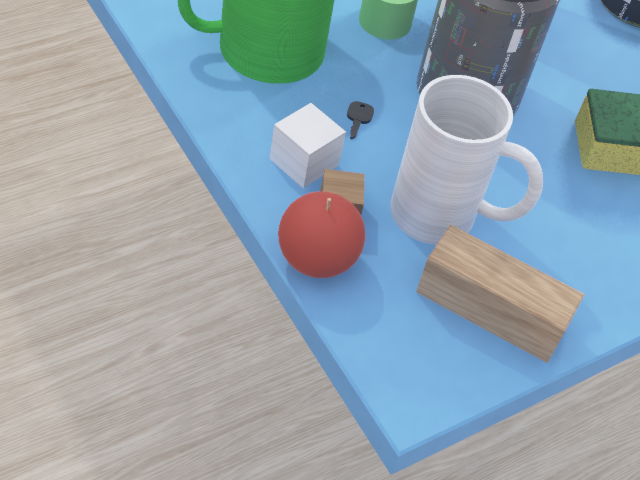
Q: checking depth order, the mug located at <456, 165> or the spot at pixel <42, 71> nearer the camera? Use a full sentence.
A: Of the spot at pixel <42, 71> and the mug located at <456, 165>, the one nearer the lens is the mug located at <456, 165>.
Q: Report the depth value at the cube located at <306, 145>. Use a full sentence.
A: From where the picture was taken, the cube located at <306, 145> is about 31 inches away.
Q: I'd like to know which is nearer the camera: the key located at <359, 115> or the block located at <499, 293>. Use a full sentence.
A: Comparing the key located at <359, 115> with the block located at <499, 293>, the nearer to the camera is the block.
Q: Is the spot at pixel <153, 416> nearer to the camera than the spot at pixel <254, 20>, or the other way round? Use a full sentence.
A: Of the spot at pixel <254, 20> and the spot at pixel <153, 416>, the camera is closer to the spot at pixel <254, 20>.
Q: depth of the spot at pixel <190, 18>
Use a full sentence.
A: In camera coordinates, the spot at pixel <190, 18> has a depth of 34 inches.
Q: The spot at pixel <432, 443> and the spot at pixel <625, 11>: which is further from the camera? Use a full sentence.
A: Depth comparison of the spot at pixel <432, 443> and the spot at pixel <625, 11>: the farther is the spot at pixel <625, 11>.
